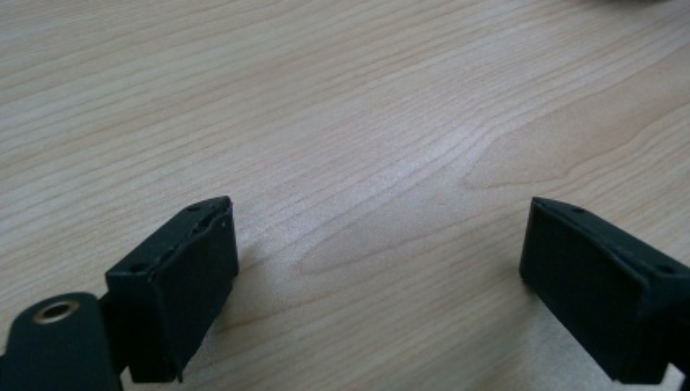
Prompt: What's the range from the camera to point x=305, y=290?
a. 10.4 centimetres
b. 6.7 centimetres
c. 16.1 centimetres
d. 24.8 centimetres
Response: a.

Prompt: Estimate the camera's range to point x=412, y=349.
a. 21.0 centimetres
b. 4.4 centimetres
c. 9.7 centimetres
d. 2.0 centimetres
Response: c.

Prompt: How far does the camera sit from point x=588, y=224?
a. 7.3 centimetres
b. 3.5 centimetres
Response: a.

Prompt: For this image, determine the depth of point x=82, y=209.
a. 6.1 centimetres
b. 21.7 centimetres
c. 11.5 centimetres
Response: c.

